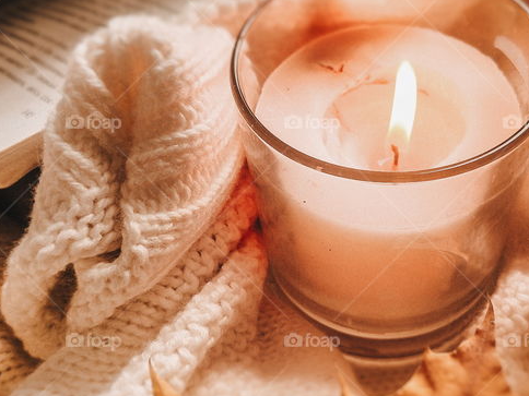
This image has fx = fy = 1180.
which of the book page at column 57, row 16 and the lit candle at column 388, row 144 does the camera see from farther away the book page
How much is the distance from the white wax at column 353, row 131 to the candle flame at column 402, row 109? ~1.5 centimeters
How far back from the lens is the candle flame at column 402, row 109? ~25.0 centimeters
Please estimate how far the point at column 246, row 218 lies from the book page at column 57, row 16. ~9.5 centimeters
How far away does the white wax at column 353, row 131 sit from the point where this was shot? ~26.1 centimeters
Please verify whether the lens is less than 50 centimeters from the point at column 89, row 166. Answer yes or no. yes
